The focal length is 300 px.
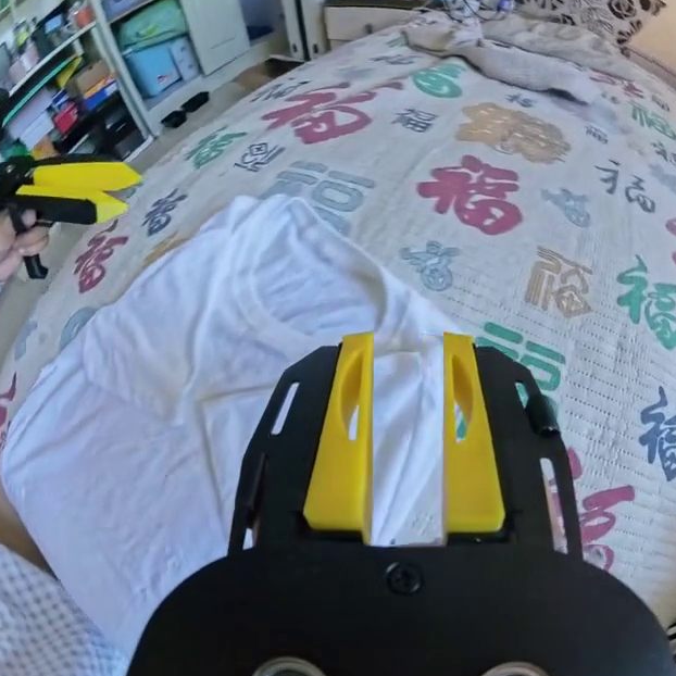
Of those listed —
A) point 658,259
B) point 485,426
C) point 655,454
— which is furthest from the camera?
point 658,259

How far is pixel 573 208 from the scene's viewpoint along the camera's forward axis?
28.4cm

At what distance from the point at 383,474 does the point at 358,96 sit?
581 millimetres

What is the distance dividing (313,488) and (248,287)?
270 mm

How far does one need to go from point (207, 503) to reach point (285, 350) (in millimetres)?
157

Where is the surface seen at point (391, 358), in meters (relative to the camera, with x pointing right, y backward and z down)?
(0.042, -0.238, 0.016)

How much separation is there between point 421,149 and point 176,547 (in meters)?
0.54

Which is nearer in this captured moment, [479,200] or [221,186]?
[479,200]

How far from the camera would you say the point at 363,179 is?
1.162 ft

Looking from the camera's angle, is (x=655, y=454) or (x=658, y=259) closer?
(x=655, y=454)

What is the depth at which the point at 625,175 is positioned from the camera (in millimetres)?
297

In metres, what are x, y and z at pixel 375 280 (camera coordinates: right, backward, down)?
(0.033, -0.272, -0.052)

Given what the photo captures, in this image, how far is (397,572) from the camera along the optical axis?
45 millimetres

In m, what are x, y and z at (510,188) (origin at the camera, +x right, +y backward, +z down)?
(0.207, -0.312, -0.192)

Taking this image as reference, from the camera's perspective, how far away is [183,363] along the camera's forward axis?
0.29m

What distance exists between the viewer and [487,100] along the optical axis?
41.5 cm

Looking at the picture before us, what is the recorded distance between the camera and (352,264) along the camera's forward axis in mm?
291

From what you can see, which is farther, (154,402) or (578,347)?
(154,402)

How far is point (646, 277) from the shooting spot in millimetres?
226

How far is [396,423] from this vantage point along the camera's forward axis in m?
0.23

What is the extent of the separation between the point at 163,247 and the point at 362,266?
0.28 m

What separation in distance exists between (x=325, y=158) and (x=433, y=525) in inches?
17.47

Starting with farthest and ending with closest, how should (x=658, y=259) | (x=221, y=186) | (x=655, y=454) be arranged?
(x=221, y=186)
(x=658, y=259)
(x=655, y=454)
